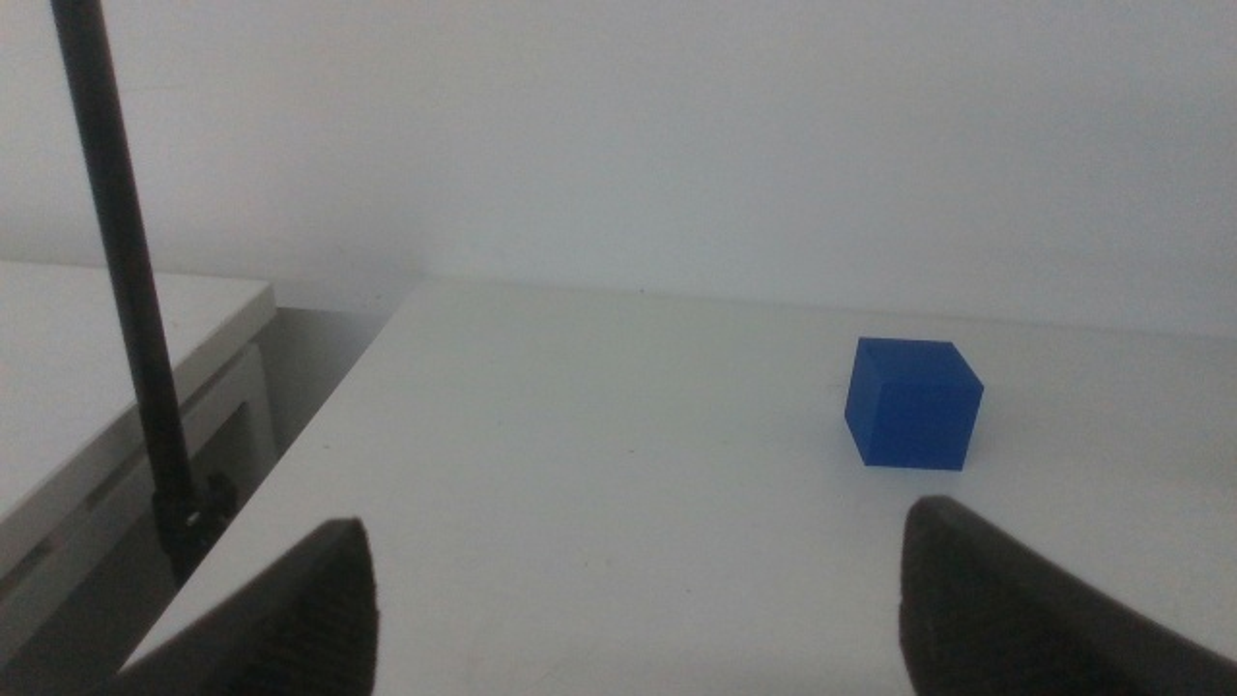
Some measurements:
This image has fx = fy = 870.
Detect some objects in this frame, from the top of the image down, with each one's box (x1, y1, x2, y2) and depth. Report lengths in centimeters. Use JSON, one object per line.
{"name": "black metal pole", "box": [52, 0, 222, 584], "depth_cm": 48.5}
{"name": "blue cube", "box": [845, 338, 984, 470], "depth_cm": 44.5}

